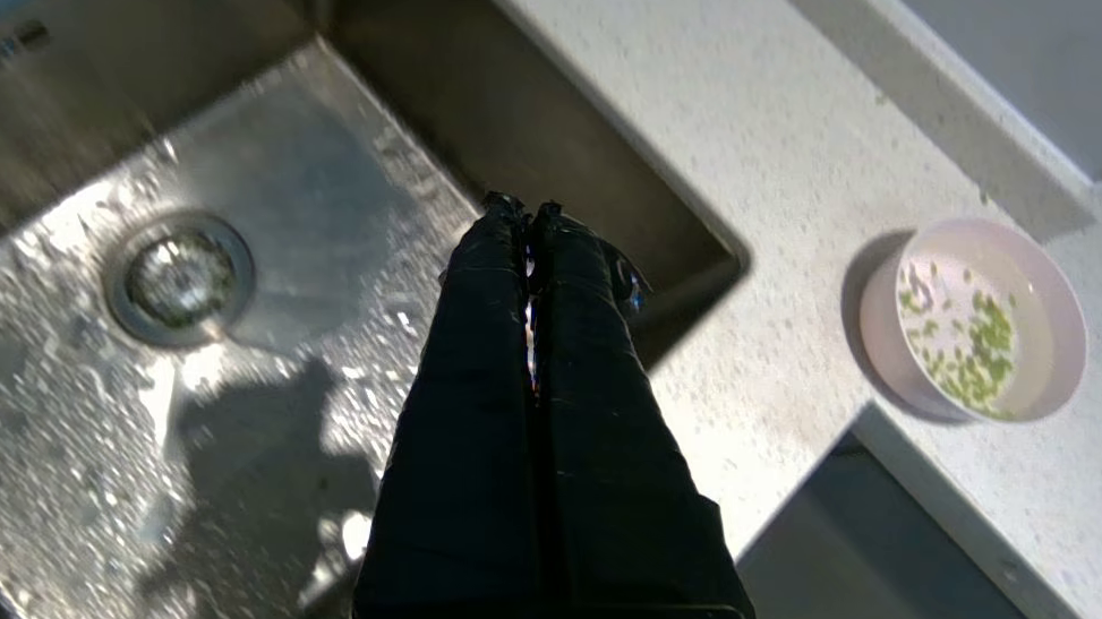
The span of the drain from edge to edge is one hundred seventeen millimetres.
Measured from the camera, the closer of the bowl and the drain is the bowl.
